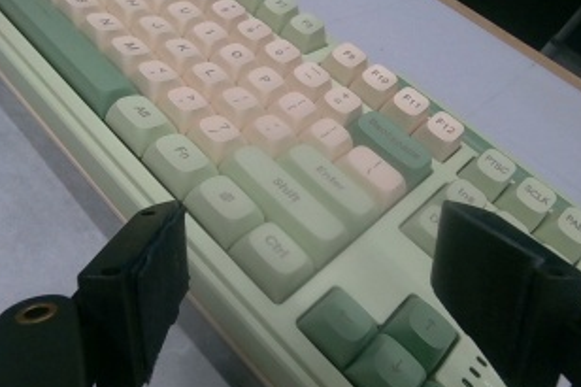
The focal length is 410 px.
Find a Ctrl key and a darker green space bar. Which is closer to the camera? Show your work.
Ctrl key: at (268, 255), depth ≈ 12.5 cm
Darker green space bar: at (91, 74), depth ≈ 15.3 cm
Compare the depths: 12.5 < 15.3
Answer: Ctrl key
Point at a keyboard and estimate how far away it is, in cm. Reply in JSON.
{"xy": [210, 104], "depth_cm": 16.6}
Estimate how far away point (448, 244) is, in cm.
9.2
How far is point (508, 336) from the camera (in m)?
0.074
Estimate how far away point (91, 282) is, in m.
0.066
